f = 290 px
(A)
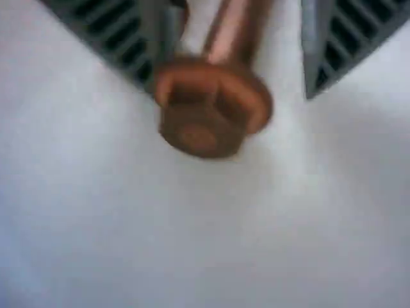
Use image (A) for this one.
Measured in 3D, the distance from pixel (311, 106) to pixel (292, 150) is 19 mm.
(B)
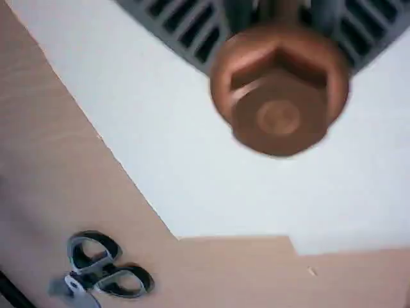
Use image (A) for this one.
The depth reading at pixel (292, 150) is 117 mm.
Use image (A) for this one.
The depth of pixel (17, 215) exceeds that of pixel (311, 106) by 32 mm.
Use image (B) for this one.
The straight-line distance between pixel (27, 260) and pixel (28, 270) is 8 mm.
